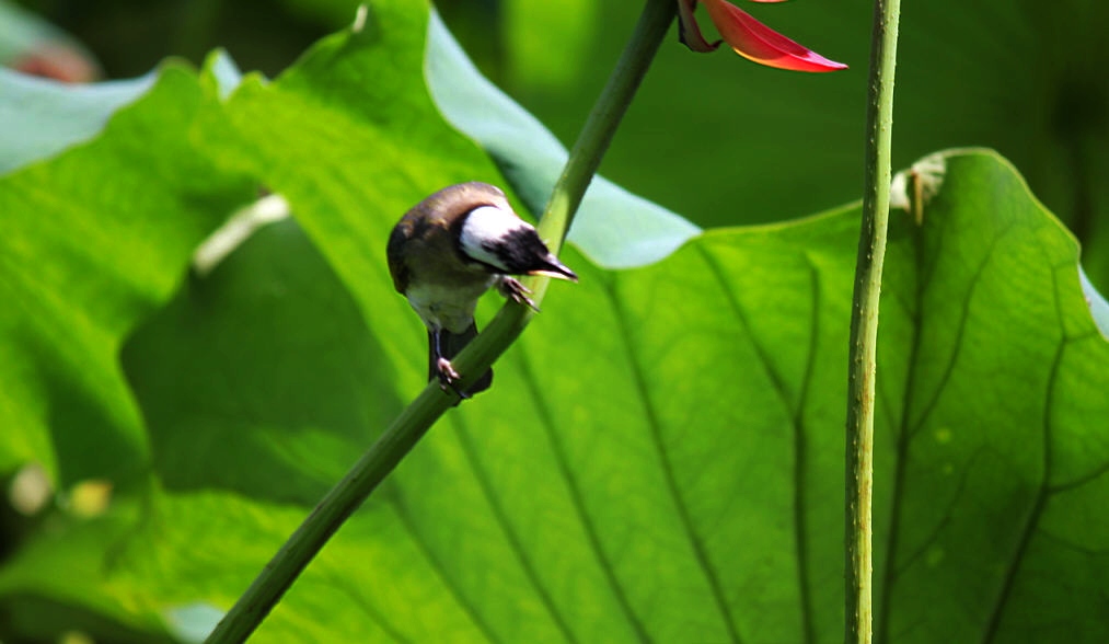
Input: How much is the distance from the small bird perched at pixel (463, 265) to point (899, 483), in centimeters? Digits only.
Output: 40.8
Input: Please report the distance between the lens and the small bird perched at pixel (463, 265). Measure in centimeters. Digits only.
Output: 74.9
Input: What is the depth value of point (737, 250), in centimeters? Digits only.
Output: 108.4
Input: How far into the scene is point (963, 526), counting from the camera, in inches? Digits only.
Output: 41.8
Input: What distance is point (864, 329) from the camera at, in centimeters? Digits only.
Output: 75.1
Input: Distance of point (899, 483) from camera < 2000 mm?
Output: Yep
